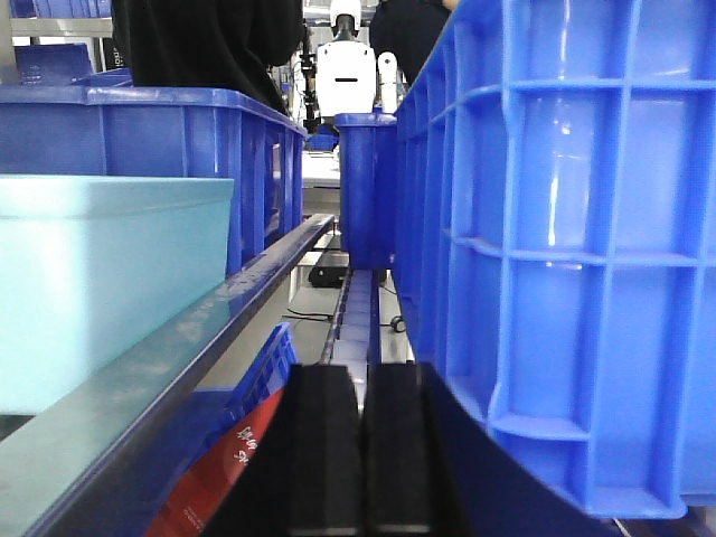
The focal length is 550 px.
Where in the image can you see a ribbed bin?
(559, 247)

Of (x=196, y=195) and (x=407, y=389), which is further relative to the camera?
(x=196, y=195)

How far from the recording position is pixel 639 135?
17.4cm

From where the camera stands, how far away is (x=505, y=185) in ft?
0.59

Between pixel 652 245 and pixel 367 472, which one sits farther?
pixel 652 245

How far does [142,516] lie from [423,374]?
0.18 meters

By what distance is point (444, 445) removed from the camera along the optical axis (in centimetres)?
8.4

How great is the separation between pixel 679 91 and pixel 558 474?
13.2 cm

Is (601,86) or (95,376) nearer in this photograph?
(601,86)

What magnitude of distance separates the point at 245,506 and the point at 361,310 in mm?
459

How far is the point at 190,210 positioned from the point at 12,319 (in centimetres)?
14.6

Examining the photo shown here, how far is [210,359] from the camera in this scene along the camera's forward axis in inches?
11.91

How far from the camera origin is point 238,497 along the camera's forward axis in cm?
7.5

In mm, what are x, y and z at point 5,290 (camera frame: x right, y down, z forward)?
(-142, 16, 224)

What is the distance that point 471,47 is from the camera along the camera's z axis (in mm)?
195

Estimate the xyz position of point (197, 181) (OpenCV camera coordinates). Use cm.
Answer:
(-10.5, -4.5, 36.2)

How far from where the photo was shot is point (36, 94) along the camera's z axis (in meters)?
0.44

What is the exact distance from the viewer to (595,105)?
0.17m
